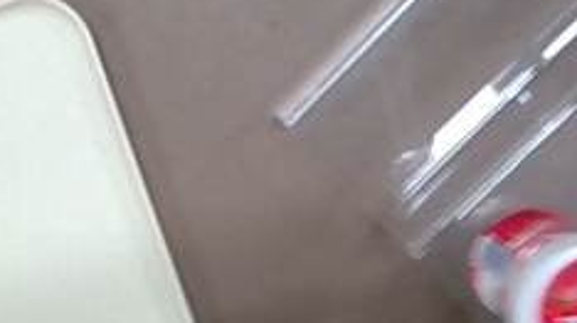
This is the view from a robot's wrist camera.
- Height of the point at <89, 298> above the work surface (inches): 0.0
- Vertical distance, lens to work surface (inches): 20.3
